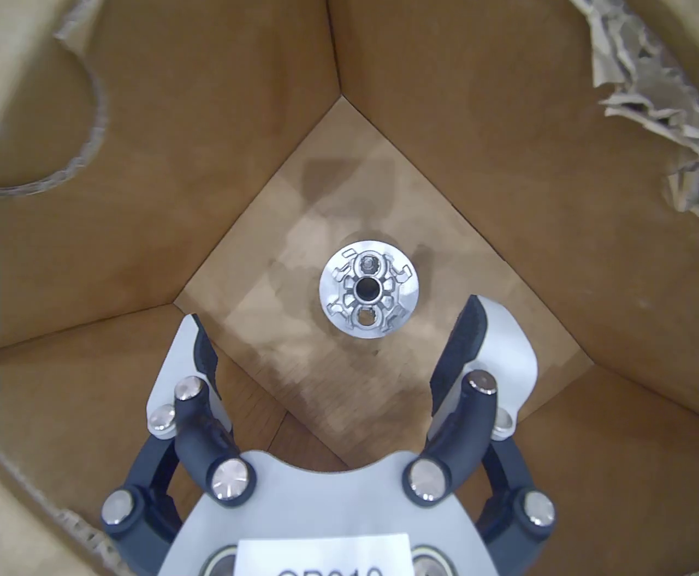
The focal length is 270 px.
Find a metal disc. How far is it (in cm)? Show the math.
Position in the image: (369, 288)
Edge pixels: (319, 289), (418, 289)
Apparent span = 418 - 319 = 99 px
True span ≈ 5.8 cm
Depth = focal length · true span / apparent span = 270 · 5.8 / 99 = 15.8 cm
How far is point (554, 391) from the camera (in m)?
0.21
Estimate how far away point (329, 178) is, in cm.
19.7
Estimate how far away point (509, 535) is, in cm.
6.2
